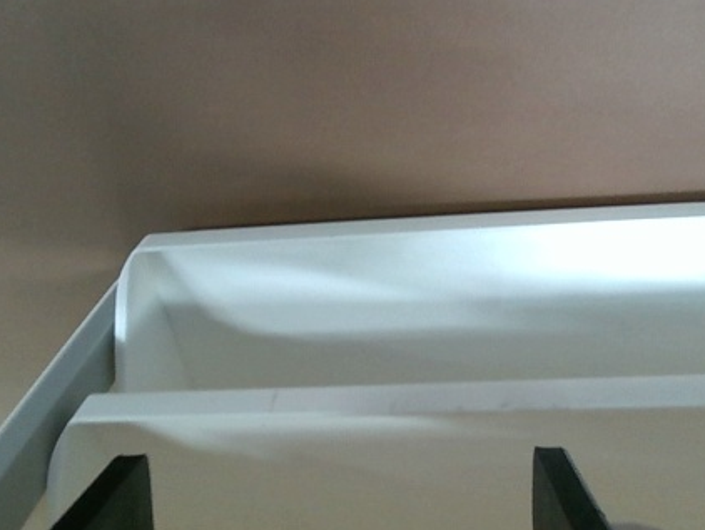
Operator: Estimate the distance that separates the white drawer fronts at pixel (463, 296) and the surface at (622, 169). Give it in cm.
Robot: They're about 7.7 cm apart.
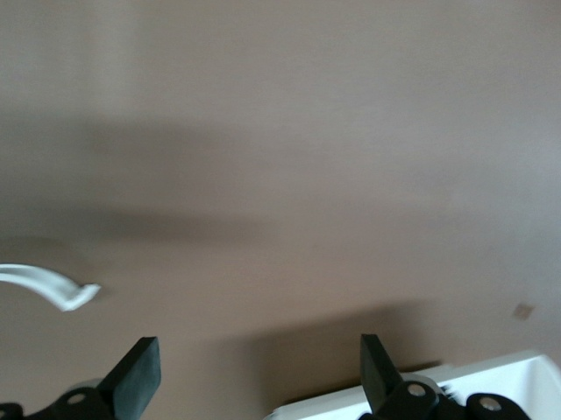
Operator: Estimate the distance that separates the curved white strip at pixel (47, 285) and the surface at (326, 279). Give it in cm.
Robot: They're about 30.3 cm apart.
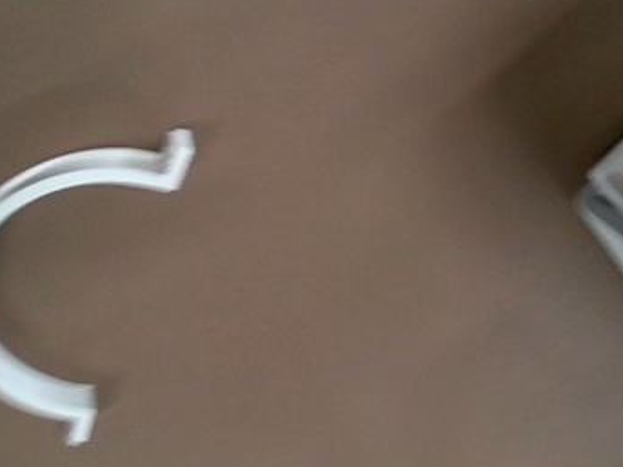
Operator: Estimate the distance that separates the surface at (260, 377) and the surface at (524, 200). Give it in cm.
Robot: They're about 21.4 cm apart.
